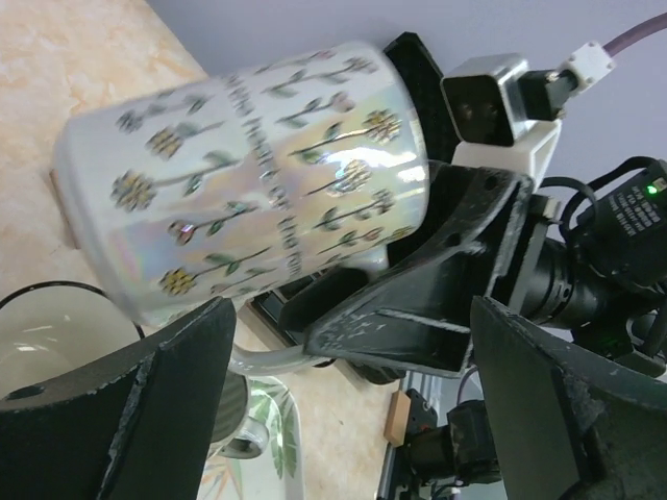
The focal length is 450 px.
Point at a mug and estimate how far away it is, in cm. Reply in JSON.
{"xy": [241, 181], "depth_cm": 14.2}
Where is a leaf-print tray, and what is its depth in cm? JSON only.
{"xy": [265, 478], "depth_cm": 42.0}
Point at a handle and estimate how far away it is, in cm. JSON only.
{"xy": [247, 445], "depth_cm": 39.0}
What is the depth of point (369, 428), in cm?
57.6
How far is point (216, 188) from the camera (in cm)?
14.1
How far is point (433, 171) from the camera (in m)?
0.241
